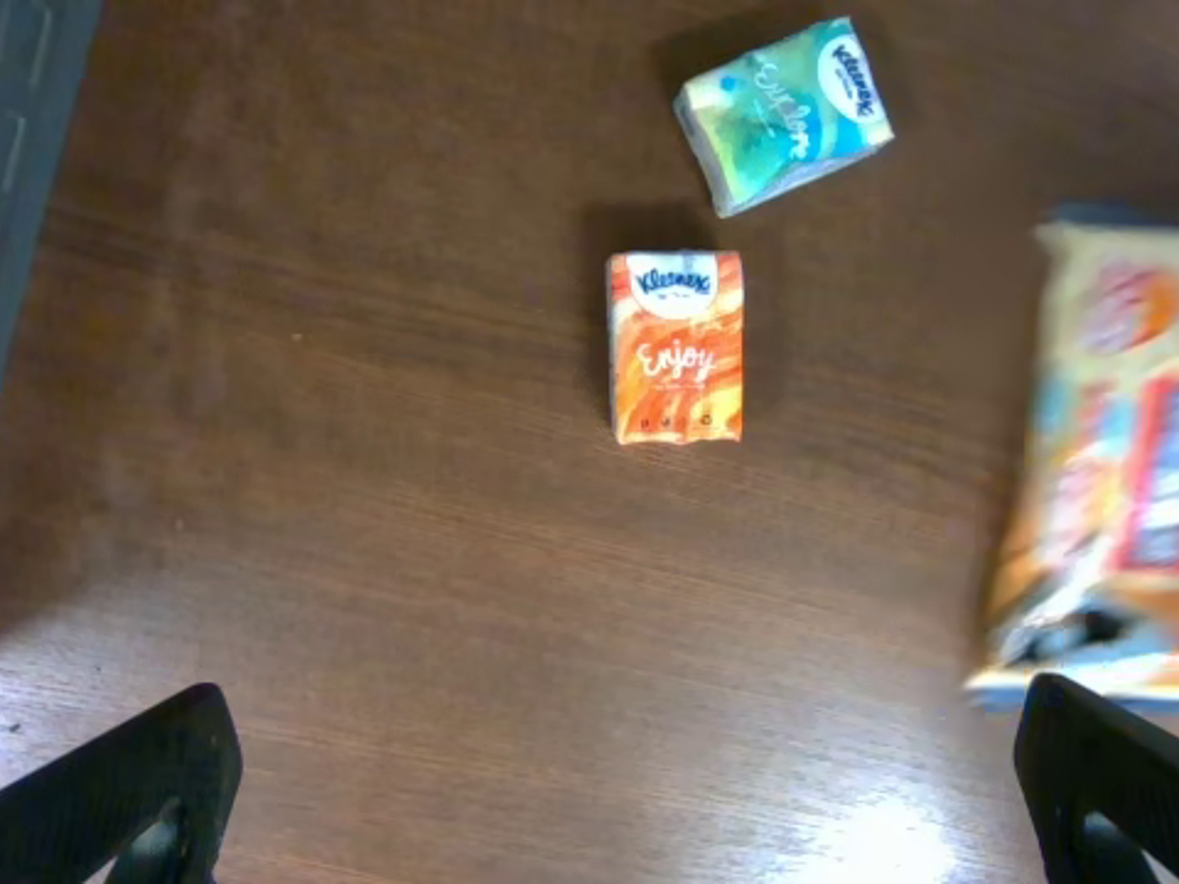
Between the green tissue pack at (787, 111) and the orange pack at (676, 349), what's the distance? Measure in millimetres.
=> Around 101 millimetres.
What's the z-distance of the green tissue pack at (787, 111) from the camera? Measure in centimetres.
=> Somewhere near 30.7 centimetres.
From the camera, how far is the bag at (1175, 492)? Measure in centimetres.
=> Close to 36.6 centimetres.
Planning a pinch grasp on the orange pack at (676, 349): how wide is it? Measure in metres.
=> It measures about 0.052 metres.
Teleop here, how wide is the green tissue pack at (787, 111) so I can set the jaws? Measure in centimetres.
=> Probably around 7.4 centimetres.
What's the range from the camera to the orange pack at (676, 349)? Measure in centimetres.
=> The depth is 31.0 centimetres.
